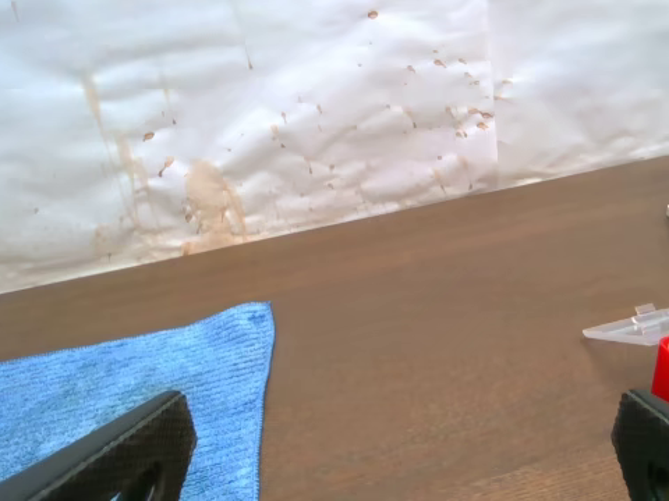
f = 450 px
Right now, the cloth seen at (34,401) is 41.7 centimeters from the gripper tips.
